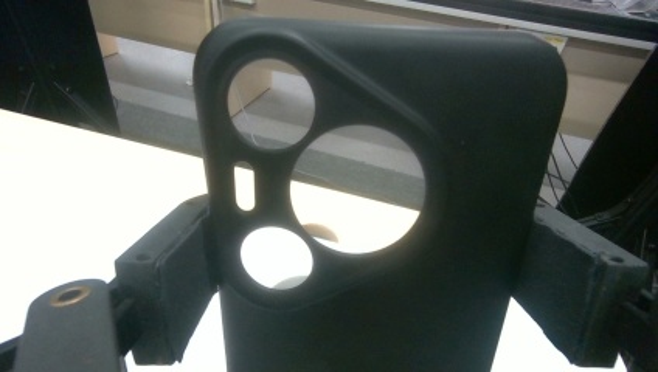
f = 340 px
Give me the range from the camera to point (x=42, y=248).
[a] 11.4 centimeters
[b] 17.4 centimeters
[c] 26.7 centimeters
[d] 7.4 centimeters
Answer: c
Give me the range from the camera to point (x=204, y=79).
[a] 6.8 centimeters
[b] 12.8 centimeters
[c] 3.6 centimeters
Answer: a
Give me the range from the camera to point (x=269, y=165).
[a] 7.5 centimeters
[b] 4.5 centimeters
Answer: a
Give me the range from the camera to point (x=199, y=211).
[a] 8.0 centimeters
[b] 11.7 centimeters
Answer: a
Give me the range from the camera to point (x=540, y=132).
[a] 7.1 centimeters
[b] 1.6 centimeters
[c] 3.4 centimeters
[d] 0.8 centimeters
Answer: a
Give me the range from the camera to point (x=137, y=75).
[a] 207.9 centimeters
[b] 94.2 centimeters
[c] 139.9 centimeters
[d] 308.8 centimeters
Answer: a
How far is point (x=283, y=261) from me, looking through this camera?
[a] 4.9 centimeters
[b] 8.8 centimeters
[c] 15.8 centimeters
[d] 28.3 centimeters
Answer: d
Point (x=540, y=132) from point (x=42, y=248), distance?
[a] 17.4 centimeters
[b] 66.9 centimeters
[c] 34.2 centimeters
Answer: c
